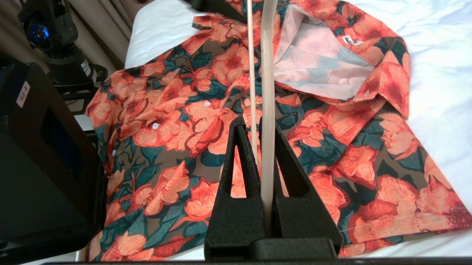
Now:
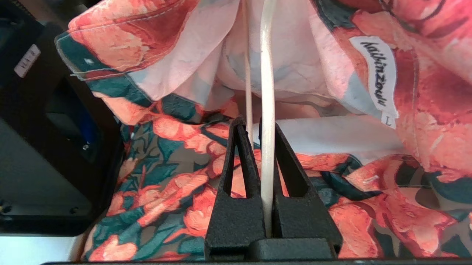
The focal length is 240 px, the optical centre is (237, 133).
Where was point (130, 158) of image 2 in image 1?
[117, 171]
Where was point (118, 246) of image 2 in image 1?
[129, 238]
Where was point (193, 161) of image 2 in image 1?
[175, 158]
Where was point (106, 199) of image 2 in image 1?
[99, 214]
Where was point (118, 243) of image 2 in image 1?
[129, 234]
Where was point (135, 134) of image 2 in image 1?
[116, 151]
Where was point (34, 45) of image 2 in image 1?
[25, 82]
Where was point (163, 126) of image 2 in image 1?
[142, 137]
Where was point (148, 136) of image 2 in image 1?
[131, 149]
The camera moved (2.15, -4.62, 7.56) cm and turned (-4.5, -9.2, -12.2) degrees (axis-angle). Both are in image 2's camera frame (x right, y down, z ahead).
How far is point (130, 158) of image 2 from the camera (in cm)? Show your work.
Match in image 1: (117, 171)
Lens distortion: small
Without the rotation = (117, 171) rotated by (4.5, 9.2, 12.2) degrees = (159, 130)
Parallax in x = 159 - 130 = 29 px
Pixels from centre = 159 - 237 = -78 px
Depth = (focal length × move right - pixels from centre × move ahead) / parallax = (240 × 2.15 - (-78) × 7.56) / 29 = (516 - (-589.68)) / 29 = 1105.68 / 29 = 38.1 cm
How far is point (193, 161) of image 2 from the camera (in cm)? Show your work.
Match in image 1: (175, 158)
Lens distortion: small
Without the rotation = (175, 158) rotated by (4.5, 9.2, 12.2) degrees = (213, 130)
Parallax in y = 130 - 161 = -31 px
Pixels from centre = 130 - 133 = -3 px
Depth = (focal length × move down - pixels from centre × move ahead) / parallax = (240 × (-4.62) - (-3) × 7.56) / (-31) = (-1108.8 - (-22.68)) / (-31) = -1086.12 / (-31) = 35.0 cm
